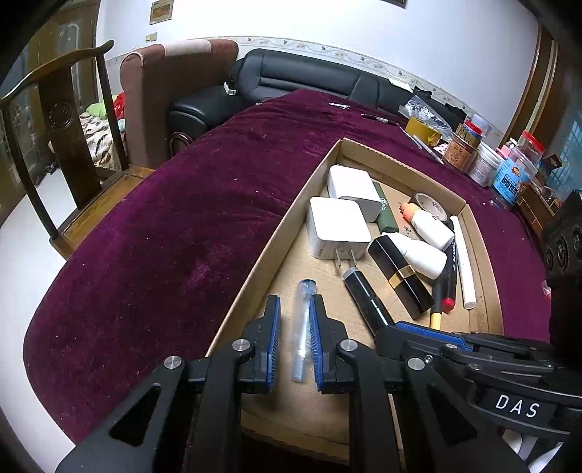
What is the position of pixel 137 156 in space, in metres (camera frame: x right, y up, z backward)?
(-0.860, 0.500, -0.954)

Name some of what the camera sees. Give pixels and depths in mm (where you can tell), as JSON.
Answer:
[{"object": "purple tablecloth", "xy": [163, 225], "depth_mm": 157}, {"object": "clear pen", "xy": [302, 327]}, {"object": "cardboard tray", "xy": [280, 233], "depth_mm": 140}]

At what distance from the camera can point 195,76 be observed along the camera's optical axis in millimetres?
945

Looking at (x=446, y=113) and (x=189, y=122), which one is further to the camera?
(x=446, y=113)

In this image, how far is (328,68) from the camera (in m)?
1.078

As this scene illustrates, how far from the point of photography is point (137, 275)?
12.6 cm

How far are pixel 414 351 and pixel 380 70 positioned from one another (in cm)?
173.2

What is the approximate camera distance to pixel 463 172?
418 mm

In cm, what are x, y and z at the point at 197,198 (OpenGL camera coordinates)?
(-8.4, 4.3, -18.4)

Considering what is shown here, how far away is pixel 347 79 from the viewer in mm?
1085

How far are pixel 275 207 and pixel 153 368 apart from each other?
0.527 ft

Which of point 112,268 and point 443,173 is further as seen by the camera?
point 443,173

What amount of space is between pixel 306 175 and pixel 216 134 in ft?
0.462

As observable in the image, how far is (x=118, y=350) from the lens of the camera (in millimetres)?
93

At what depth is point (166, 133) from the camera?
100.7cm

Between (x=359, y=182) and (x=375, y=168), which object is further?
(x=375, y=168)

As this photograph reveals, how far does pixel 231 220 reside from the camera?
178mm

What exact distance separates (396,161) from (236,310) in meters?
0.253
